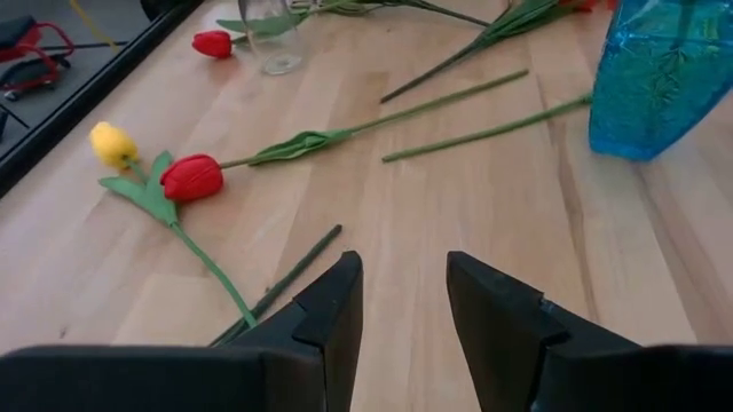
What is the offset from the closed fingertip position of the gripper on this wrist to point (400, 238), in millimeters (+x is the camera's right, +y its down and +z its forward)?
(11, 1, 146)

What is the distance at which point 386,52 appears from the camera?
421 millimetres

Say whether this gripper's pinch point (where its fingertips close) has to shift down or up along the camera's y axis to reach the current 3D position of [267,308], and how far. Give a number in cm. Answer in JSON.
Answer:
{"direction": "down", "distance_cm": 4.4}

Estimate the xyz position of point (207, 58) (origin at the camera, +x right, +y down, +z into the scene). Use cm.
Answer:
(-21.1, -19.7, 48.1)

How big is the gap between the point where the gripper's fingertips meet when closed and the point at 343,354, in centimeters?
4.1

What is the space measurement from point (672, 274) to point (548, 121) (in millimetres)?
149

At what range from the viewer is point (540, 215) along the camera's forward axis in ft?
0.82

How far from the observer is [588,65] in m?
0.35

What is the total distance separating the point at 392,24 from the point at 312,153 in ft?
0.79

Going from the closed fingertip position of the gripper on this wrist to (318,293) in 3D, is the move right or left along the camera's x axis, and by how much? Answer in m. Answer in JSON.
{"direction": "left", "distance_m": 0.021}

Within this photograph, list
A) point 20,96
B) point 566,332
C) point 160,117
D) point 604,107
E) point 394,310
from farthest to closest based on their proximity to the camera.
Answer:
point 20,96 > point 160,117 > point 604,107 > point 394,310 > point 566,332

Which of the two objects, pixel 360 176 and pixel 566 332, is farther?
pixel 360 176

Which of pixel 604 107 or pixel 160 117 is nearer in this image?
pixel 604 107

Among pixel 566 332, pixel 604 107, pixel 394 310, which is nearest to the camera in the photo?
pixel 566 332

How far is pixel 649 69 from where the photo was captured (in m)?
0.22

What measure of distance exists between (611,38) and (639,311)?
163 millimetres

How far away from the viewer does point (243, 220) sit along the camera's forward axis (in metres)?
0.29

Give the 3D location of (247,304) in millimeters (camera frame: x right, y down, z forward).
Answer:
(-79, 62, 240)

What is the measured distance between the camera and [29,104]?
8.073 feet

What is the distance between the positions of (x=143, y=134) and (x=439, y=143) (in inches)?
12.13

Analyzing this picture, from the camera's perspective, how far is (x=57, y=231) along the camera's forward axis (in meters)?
0.31

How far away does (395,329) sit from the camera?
21.5cm

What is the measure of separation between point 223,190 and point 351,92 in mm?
162

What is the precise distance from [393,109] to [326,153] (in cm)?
8.0

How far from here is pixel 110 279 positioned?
26.9cm

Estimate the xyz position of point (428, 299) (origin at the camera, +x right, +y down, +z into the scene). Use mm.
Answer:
(36, 54, 224)
